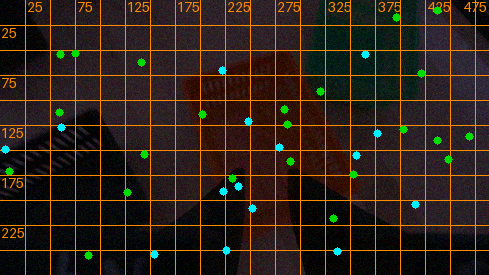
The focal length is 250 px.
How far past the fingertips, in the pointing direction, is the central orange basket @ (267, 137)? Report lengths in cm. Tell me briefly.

16.8 centimeters forward.

